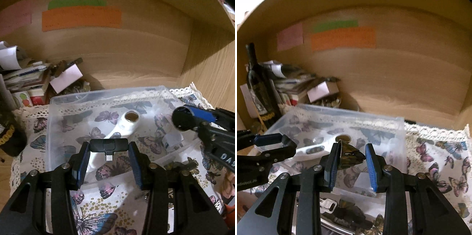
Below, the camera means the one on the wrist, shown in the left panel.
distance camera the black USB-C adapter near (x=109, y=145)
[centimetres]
Looks like 12.2 centimetres.

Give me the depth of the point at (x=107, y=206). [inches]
About 4.9 inches from the camera.

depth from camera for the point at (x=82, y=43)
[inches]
Around 9.1 inches.

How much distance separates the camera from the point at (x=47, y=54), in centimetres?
Depth: 20.9 centimetres.

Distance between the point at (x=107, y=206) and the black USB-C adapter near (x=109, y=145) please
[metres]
Just about 0.100 metres.

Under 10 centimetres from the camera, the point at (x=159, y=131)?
No

